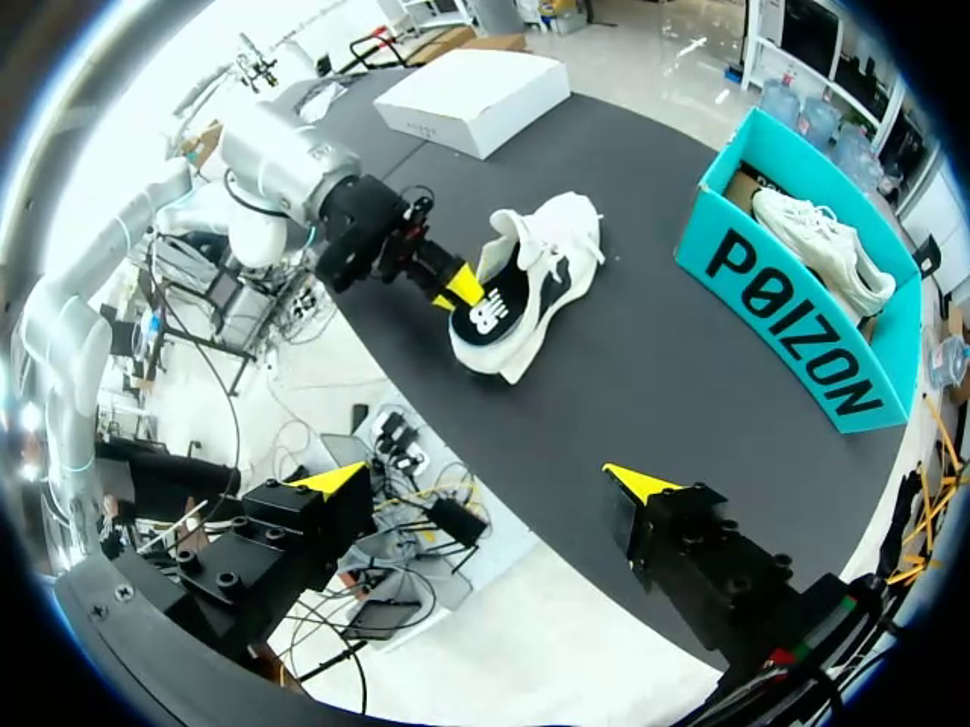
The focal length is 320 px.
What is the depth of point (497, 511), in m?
1.00
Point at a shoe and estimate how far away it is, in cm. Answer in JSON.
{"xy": [537, 268], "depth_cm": 33.5}
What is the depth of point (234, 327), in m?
1.51
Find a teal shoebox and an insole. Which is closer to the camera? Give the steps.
Teal shoebox: at (755, 291), depth ≈ 28.0 cm
Insole: at (482, 324), depth ≈ 33.5 cm
Compare the depths: 28.0 < 33.5
Closer to the camera: teal shoebox
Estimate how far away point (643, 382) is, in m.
0.37
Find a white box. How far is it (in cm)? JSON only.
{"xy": [470, 99], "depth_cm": 46.2}
